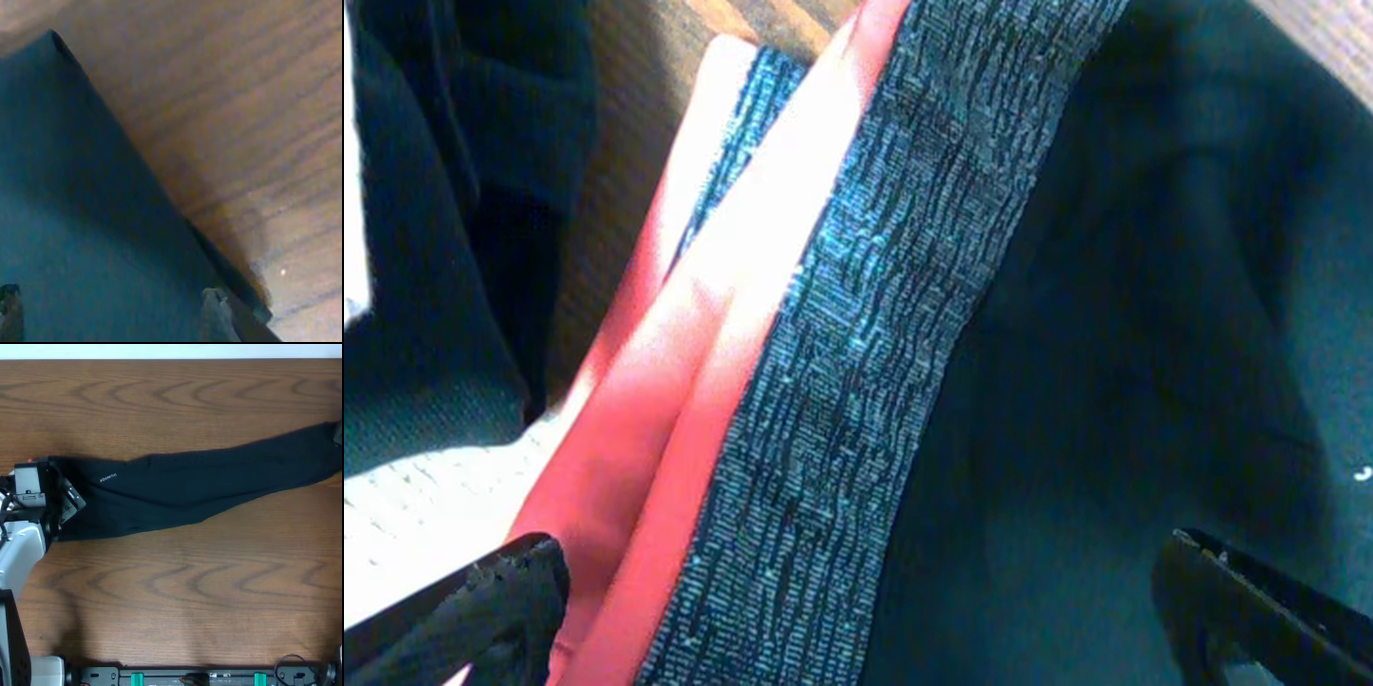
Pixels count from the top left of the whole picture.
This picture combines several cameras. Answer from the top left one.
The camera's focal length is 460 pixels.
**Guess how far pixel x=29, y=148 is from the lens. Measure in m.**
0.151m

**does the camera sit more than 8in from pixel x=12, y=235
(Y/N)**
N

